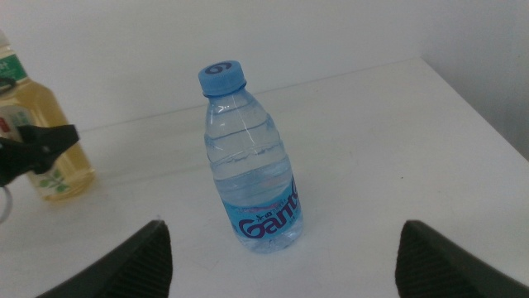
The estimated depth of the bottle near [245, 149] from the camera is 27.8 cm.
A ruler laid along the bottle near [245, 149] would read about 16.3 cm.
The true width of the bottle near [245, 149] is 6.0 cm.
